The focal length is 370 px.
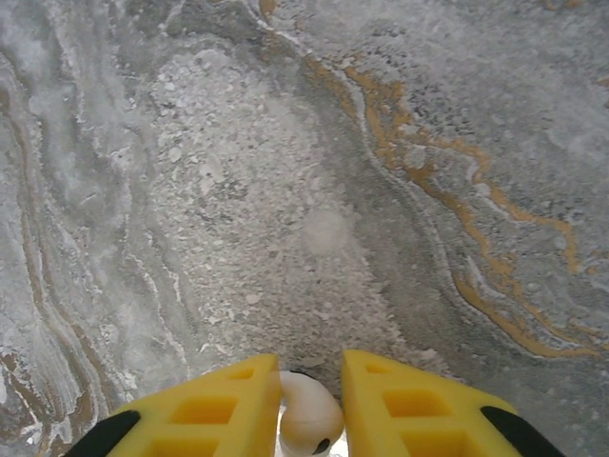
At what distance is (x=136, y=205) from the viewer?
0.108 metres

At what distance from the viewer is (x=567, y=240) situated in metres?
0.083

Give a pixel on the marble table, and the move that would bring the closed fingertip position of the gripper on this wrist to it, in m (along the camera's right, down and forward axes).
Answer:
(314, 190), offset (0.001, -0.045, 0.002)

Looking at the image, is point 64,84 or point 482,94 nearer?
point 482,94

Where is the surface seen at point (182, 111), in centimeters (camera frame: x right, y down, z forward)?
(-3.4, -3.3, 10.3)

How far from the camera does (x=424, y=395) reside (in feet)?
0.232

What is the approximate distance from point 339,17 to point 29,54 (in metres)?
0.097

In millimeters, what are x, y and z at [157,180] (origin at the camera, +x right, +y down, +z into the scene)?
(-42, -14, 106)

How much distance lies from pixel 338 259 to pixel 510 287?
4.1cm

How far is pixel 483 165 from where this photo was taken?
8.6 cm

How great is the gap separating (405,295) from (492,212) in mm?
28

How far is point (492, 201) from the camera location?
86 millimetres

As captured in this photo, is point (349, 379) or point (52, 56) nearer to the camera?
point (349, 379)

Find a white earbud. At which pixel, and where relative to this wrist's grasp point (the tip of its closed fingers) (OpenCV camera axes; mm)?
(306, 418), offset (-1, 10, -6)

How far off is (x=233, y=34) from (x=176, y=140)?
3.2cm

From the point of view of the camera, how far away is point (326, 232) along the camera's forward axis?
9.5cm

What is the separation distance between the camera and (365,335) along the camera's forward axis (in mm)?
94

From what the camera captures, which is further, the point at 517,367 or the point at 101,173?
the point at 101,173

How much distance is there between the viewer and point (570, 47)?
8.1cm
